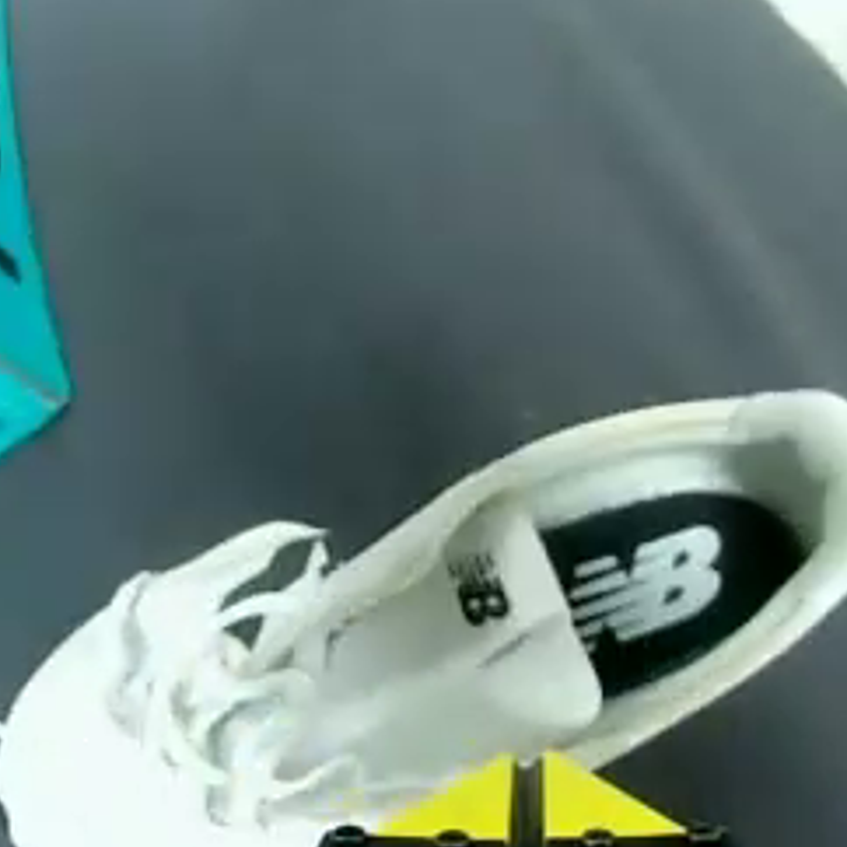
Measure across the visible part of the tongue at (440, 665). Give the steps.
Actual size ≈ 5.8 cm
Edge pixels: (320, 721), (568, 607)
Size in the image = √((568 − 320)² + (721 − 607)²) = 273 px
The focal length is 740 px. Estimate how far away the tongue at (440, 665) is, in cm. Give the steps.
Depth = focal length × actual size / size in the image = 740 × 5.8 / 273 = 15.7 cm
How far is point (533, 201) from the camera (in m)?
0.29
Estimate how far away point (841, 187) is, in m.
0.30
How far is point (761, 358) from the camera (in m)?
0.28
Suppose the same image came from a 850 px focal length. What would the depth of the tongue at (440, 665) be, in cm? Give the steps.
Depth = focal length × actual size / size in the image = 850 × 5.8 / 273 = 18.1 cm
